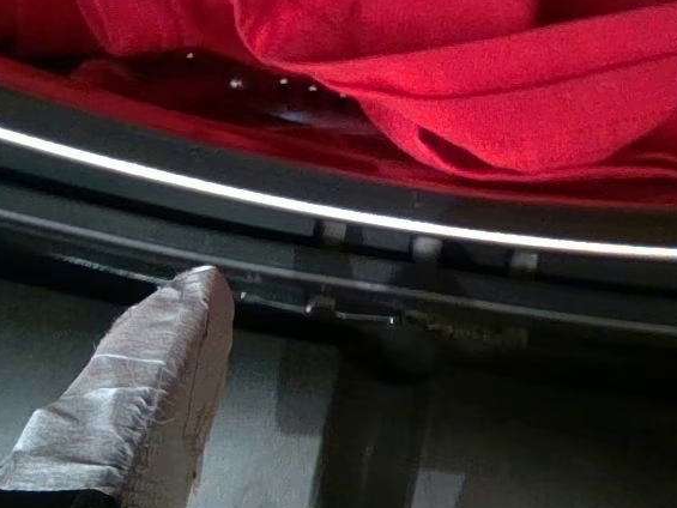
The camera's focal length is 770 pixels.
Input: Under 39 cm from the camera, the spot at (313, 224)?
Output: yep
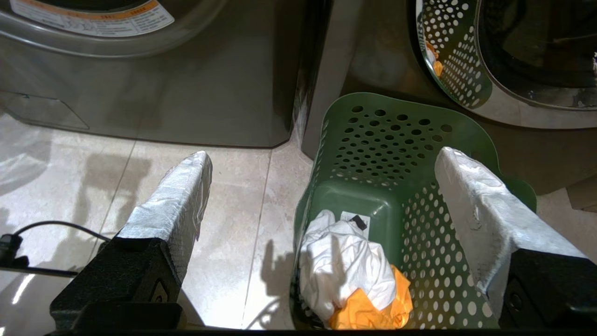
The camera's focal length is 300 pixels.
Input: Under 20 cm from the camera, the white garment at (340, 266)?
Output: nope
